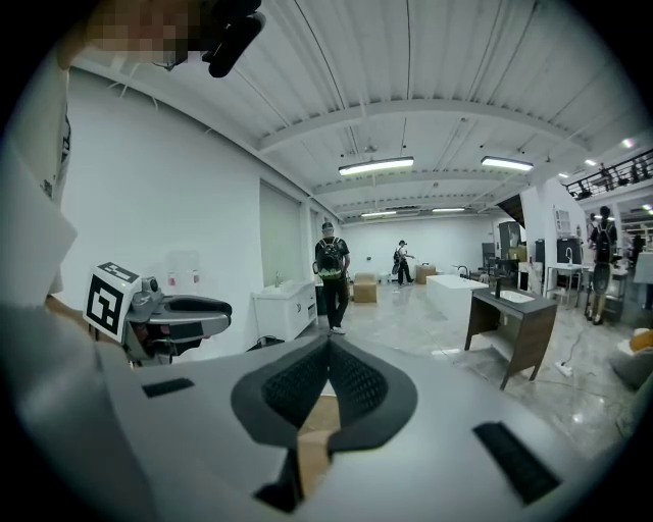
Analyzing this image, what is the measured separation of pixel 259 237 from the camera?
2190 mm

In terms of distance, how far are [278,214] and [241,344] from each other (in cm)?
227.6

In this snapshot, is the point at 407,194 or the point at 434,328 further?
the point at 407,194

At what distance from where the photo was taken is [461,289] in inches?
83.72

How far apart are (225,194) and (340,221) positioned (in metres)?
4.20

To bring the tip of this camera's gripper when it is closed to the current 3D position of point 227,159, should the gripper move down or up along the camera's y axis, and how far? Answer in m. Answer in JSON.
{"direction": "up", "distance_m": 1.356}

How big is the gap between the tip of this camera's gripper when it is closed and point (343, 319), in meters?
3.09

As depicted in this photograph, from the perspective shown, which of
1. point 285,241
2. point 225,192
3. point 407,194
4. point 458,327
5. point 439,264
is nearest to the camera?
point 225,192

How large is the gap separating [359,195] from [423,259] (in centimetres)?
325.7

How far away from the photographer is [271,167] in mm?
2468

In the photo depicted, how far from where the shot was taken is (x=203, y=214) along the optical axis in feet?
4.42

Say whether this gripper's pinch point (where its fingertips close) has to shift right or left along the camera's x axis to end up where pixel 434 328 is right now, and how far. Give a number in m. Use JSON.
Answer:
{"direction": "right", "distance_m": 1.710}

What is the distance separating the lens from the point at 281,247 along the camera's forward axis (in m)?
2.90

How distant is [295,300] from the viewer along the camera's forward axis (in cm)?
211.8

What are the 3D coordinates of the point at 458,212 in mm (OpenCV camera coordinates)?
(4748, -1744, 4522)

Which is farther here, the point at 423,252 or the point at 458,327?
the point at 423,252

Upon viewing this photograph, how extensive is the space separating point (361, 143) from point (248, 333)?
3.28m

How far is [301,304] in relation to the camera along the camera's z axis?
7.427ft

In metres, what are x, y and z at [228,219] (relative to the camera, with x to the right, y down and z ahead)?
(-1.219, -0.494, 1.655)

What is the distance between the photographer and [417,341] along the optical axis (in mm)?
1854

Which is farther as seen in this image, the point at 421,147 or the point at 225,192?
the point at 421,147

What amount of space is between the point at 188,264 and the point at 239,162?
1600 mm

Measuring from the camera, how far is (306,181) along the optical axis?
3312mm

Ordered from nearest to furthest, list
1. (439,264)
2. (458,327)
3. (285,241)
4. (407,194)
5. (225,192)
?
(225,192) < (458,327) < (285,241) < (407,194) < (439,264)

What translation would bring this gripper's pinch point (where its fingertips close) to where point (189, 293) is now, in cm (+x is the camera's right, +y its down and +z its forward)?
(-111.5, 21.2, 87.8)

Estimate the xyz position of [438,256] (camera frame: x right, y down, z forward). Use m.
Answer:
(3.970, -0.141, 4.906)

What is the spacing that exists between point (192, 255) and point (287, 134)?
71.84 inches
